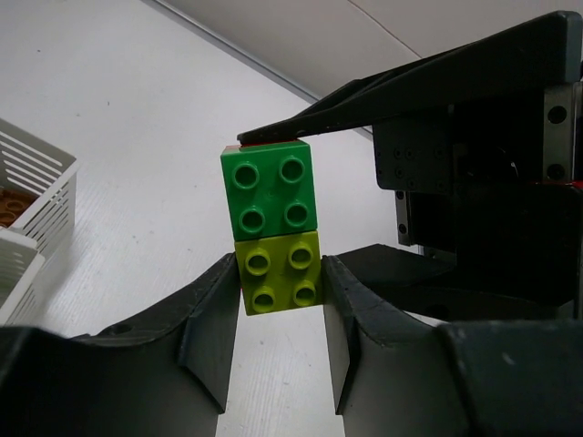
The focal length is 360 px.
Any idea how wide the green brick at (x=269, y=193) is? Answer: 1.2 inches
The yellow-green brick at (x=278, y=274) or the white slotted basket: which one is farther away from the camera? Answer: The white slotted basket
How far does the orange-brown brick at (x=14, y=208) sit from the green brick at (x=269, y=193)? Answer: 12.4 inches
Of the orange-brown brick at (x=14, y=208) and the green brick at (x=269, y=193), which is a longer way from the camera? Answer: The orange-brown brick
